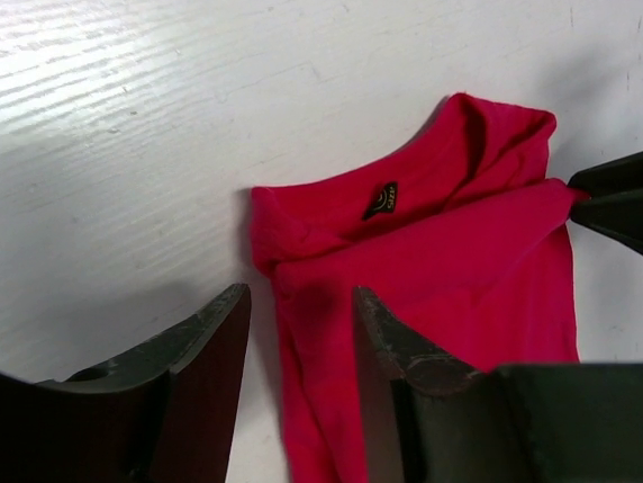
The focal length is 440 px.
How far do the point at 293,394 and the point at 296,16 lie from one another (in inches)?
6.53

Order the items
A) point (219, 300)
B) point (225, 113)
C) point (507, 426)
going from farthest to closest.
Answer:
point (225, 113) → point (219, 300) → point (507, 426)

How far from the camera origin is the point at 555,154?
320 mm

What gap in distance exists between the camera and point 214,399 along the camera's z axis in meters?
0.106

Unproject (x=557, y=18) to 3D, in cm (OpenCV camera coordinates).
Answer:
(15.7, -14.8, 29.5)

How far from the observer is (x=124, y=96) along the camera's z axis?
0.153 m

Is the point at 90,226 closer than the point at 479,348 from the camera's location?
Yes

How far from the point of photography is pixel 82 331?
15.7cm

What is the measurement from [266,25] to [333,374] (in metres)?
0.150

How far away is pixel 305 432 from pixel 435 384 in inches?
6.27

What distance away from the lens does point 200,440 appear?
0.311ft

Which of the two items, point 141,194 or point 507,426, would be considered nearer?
point 507,426

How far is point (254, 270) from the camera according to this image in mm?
194

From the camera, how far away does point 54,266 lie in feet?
0.488

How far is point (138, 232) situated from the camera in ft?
0.535

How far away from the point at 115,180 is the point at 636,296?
499 mm

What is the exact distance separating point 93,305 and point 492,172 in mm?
215

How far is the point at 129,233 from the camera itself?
0.529 ft

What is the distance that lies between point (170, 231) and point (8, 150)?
0.189ft

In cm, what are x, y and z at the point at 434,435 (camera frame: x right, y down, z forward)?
(1.3, 2.3, 5.2)

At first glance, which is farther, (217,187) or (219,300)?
(217,187)

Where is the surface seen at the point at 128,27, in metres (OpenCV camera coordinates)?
(-0.066, -0.073, 0.150)

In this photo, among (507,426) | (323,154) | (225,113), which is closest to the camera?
(507,426)
